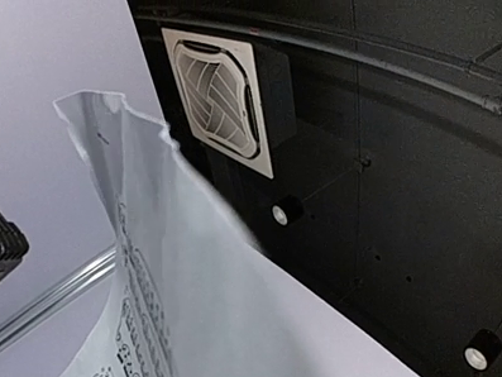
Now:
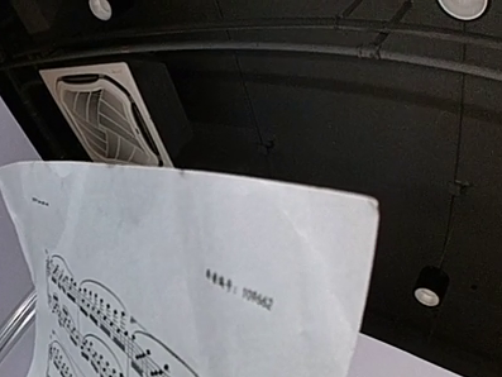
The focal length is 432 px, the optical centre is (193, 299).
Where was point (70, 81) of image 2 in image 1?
[190, 47]
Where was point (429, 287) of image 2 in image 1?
[480, 350]
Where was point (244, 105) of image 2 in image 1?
[353, 118]
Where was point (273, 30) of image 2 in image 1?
[403, 55]
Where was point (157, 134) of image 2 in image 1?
[262, 122]
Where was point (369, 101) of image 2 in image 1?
[476, 151]
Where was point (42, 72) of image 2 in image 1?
[164, 30]
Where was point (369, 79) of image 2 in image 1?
[482, 129]
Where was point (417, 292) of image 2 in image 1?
[468, 352]
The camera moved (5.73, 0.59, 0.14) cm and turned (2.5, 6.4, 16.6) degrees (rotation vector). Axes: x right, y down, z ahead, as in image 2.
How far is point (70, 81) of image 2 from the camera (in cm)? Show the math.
Same point in image 1: (190, 47)
Lens distortion: too large to triangulate
Estimated depth ≈ 242.2 cm
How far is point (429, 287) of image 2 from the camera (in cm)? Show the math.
Same point in image 1: (480, 350)
Lens distortion: too large to triangulate
Estimated depth ≈ 202.1 cm
